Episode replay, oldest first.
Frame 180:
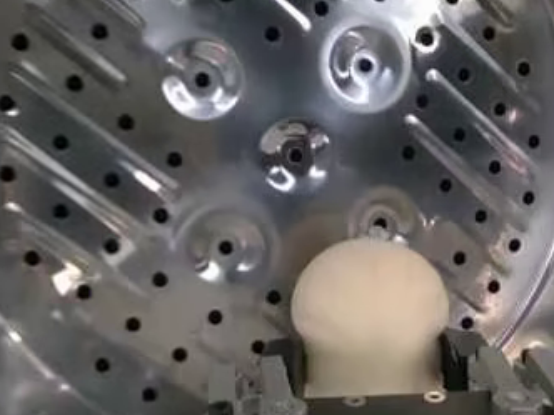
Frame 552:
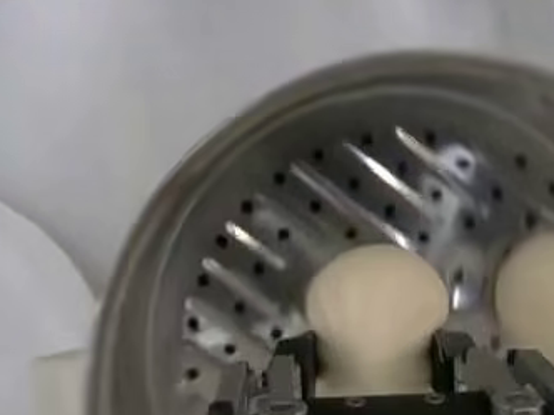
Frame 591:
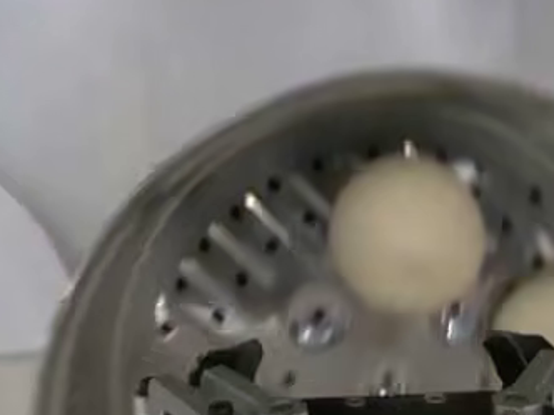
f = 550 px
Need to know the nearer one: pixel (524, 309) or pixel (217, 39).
pixel (524, 309)

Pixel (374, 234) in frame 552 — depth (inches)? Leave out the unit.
11.7

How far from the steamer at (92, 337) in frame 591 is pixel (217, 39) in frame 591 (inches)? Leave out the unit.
9.7

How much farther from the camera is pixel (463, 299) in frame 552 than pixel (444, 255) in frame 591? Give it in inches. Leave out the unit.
2.7

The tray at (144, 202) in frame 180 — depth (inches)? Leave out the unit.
9.5

